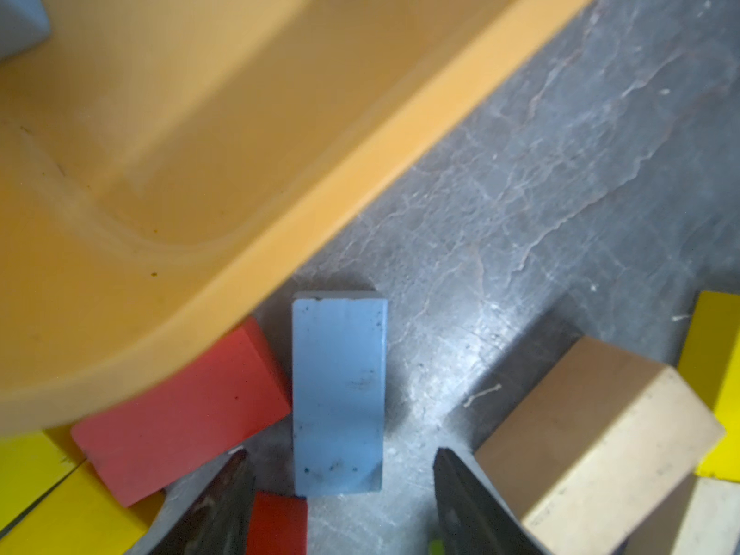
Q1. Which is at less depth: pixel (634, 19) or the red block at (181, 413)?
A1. red block at (181, 413)

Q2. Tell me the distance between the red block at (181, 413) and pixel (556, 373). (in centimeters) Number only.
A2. 12.7

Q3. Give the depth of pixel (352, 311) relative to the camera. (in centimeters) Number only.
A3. 9.2

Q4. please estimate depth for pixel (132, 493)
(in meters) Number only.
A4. 0.088

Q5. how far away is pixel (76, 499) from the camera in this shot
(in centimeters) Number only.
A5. 8.6

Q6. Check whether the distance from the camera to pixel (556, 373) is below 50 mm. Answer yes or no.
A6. no

